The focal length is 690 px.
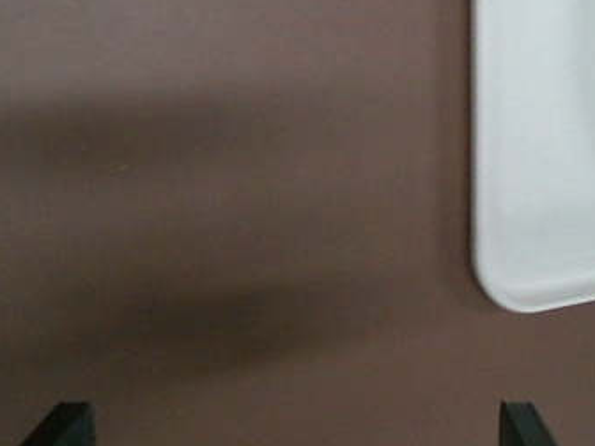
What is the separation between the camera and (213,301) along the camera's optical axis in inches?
11.84

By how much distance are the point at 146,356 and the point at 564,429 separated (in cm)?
22.8

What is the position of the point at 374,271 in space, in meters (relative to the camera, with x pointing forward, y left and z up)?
(0.319, -0.036, -0.022)

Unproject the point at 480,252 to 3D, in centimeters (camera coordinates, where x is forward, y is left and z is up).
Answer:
(32.5, -8.8, -1.4)

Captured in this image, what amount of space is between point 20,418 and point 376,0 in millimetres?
226

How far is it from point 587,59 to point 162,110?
204 millimetres

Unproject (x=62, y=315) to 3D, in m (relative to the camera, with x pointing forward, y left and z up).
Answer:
(0.285, 0.093, -0.037)

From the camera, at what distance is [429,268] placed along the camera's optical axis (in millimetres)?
326

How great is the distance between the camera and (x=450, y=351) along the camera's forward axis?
34.1cm

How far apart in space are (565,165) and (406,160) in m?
0.087

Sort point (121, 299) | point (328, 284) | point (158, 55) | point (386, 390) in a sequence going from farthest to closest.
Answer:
point (386, 390) → point (328, 284) → point (121, 299) → point (158, 55)

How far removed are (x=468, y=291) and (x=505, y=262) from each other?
0.076 ft

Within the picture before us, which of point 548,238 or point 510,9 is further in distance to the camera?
point 548,238

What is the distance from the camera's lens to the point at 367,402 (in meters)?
0.334

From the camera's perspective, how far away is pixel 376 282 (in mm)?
320

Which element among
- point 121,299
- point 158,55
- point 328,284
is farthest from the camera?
point 328,284

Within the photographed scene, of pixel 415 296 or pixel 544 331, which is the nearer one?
pixel 415 296

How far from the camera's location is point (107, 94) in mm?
268

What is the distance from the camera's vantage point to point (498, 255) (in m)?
0.332

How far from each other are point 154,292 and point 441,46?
0.539 ft

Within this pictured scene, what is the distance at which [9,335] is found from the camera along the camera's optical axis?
28.1 centimetres

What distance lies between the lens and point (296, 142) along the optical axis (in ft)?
0.962

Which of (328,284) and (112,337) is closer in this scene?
(112,337)
